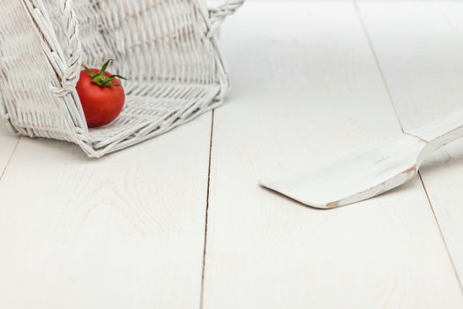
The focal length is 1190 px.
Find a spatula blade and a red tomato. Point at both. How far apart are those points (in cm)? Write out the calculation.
Spatula blade: at (354, 175), depth ≈ 110.1 cm
Red tomato: at (100, 96), depth ≈ 120.8 cm
Gap across the image ≈ 25.9 cm
Depth gap = 120.8 - 110.1 = 10.7 cm
Distance = sqrt(gap across the image^2 + depth gap^2) = sqrt(25.9^2 + 10.7^2) = 28.0 cm
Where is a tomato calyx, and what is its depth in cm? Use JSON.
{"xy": [102, 77], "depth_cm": 121.5}
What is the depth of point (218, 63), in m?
1.313
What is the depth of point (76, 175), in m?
1.149
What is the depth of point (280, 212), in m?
1.068
